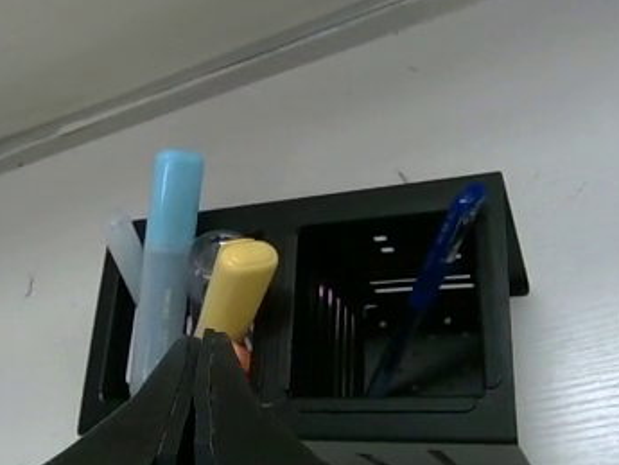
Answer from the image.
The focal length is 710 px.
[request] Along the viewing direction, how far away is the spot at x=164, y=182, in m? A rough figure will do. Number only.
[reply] 0.31
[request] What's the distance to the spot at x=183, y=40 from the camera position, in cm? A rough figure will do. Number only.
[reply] 55
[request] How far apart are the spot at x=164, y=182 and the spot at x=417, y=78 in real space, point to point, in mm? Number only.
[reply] 233
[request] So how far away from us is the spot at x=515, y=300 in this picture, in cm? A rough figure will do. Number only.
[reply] 40
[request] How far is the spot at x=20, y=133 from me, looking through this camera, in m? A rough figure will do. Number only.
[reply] 0.62
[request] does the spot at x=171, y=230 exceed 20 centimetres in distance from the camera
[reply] Yes.
